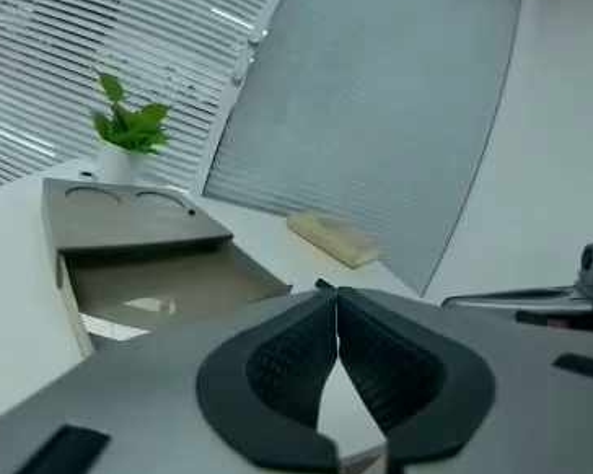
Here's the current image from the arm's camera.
The book seen at (x=333, y=240) and the spot at pixel (x=307, y=336) are 0.493m apart.
The distance from the camera to the spot at pixel (x=331, y=113) is 0.654m.
Along the camera's viewing axis, the book seen at (x=333, y=240) is 0.581m out.
Seen from the camera, the spot at pixel (x=246, y=289) lies at a depth of 0.358m.
In camera coordinates, the spot at pixel (x=461, y=13) has a depth of 0.588m.
Between the spot at pixel (x=300, y=61) and the spot at pixel (x=461, y=13), the distance is 0.782m.
The image puts the spot at pixel (x=564, y=160) at a depth of 0.673m.
